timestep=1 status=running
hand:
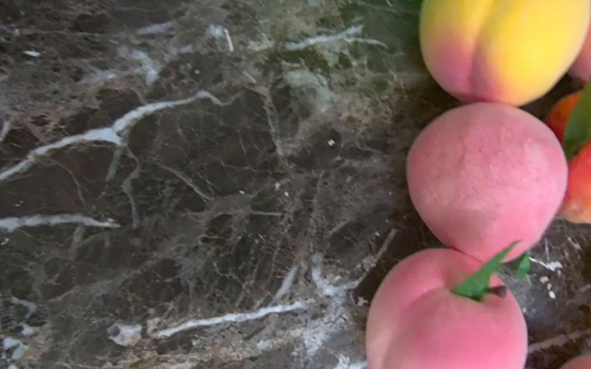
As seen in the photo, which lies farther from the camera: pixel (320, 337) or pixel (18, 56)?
Pixel (18, 56)
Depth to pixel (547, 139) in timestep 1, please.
165 mm
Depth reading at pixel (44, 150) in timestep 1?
246 mm
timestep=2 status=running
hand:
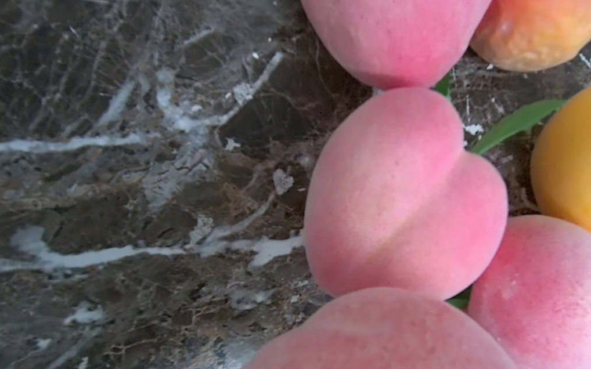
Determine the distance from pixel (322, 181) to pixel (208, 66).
80 mm
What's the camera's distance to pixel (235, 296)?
179 mm
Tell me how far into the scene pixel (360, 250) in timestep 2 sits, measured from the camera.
126 mm
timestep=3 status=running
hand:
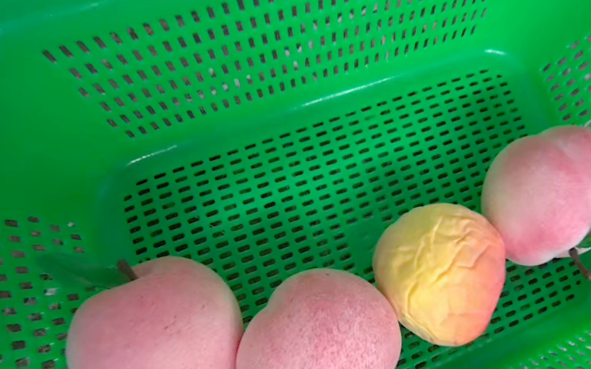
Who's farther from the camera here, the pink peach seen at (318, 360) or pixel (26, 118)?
Pixel (26, 118)
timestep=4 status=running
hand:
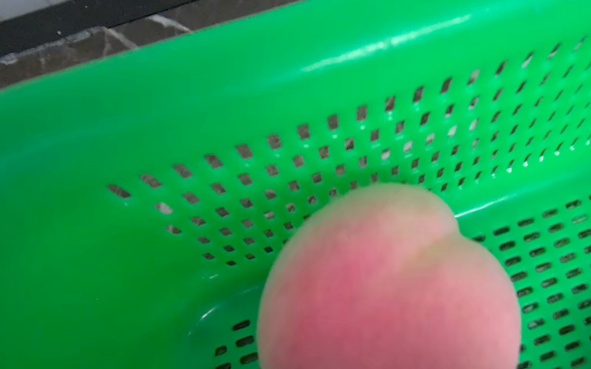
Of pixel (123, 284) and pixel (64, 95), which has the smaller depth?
Pixel (64, 95)
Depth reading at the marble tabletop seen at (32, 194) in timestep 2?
173 mm
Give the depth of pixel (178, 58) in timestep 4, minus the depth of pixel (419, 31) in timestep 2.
-54 mm
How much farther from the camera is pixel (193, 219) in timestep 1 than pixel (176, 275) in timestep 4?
98 mm
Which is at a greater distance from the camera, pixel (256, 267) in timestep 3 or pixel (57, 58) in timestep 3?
Pixel (256, 267) in timestep 3
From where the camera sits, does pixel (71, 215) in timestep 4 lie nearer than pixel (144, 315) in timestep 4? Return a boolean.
True
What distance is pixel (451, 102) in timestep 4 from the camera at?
99 mm
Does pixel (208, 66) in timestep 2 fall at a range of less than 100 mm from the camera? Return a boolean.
False
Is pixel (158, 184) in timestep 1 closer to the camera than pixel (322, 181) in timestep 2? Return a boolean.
False
